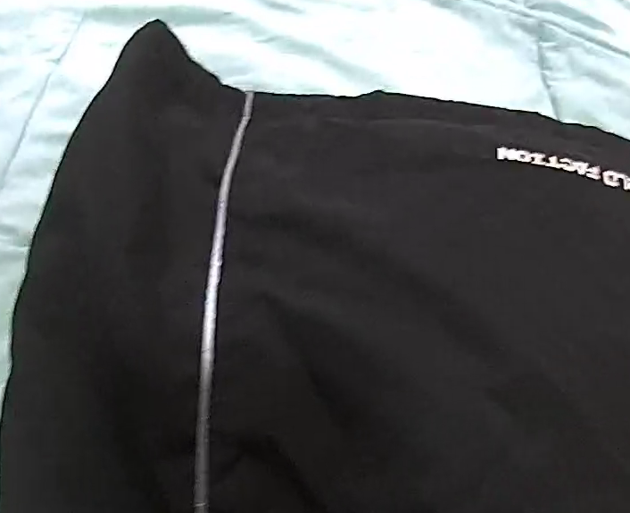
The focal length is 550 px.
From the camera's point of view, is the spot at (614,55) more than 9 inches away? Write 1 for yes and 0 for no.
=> 1
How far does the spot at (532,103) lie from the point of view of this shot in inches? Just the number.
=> 15.9
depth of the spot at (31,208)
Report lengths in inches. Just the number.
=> 11.0
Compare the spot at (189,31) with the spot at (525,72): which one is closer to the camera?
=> spot at (189,31)
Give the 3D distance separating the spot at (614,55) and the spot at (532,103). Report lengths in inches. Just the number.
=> 6.5
